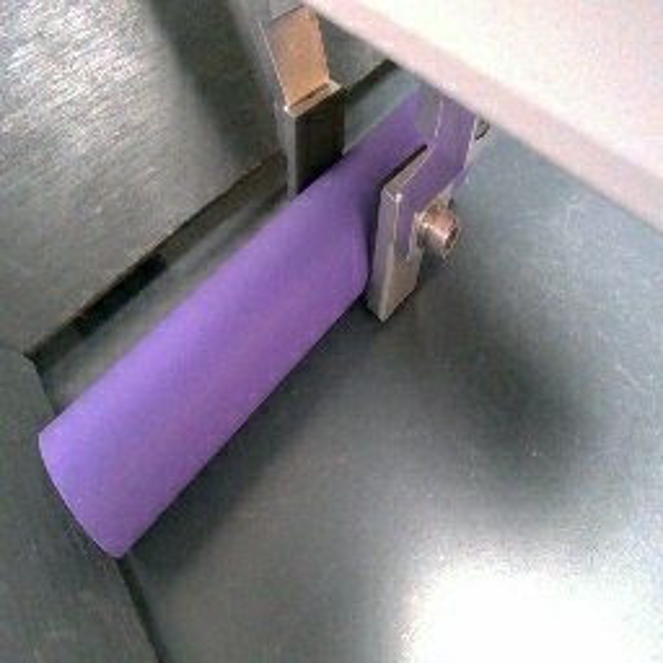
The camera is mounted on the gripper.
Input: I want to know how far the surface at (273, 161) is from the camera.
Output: around 18.2 cm
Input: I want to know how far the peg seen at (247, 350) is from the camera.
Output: around 12.6 cm
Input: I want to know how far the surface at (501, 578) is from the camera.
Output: around 10.3 cm
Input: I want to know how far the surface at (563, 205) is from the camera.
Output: around 16.0 cm
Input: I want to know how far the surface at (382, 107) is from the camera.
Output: around 19.8 cm
